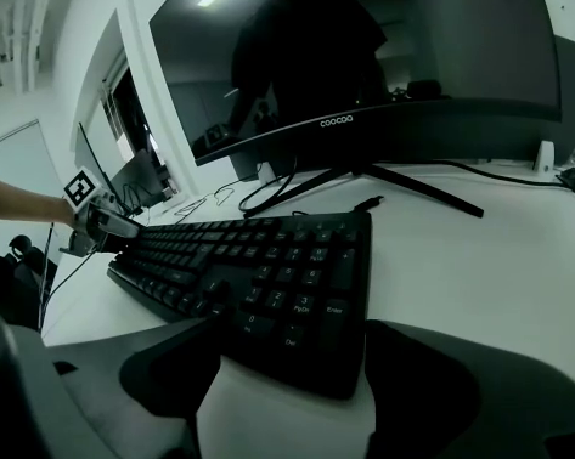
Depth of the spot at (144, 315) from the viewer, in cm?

It's about 17.1 cm away.

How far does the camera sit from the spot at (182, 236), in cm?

That's 19.1 cm.

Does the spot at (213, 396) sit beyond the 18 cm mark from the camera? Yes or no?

no

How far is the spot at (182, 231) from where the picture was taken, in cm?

The depth is 20.9 cm.

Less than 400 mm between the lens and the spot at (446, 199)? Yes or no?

yes

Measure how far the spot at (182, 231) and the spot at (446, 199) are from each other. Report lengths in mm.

Looks like 324 mm.

